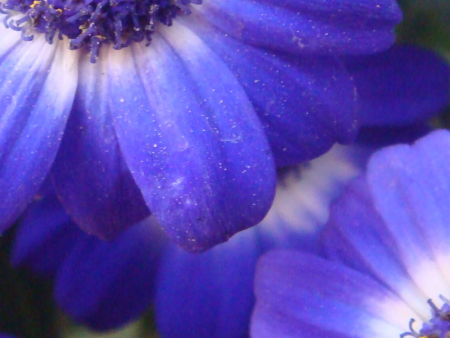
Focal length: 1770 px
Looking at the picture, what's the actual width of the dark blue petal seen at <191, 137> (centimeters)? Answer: I'd say 0.8 centimeters.
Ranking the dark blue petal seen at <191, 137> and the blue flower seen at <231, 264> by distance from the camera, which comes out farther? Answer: That's the blue flower.
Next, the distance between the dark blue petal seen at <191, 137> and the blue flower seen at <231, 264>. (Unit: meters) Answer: I get 0.025 meters.
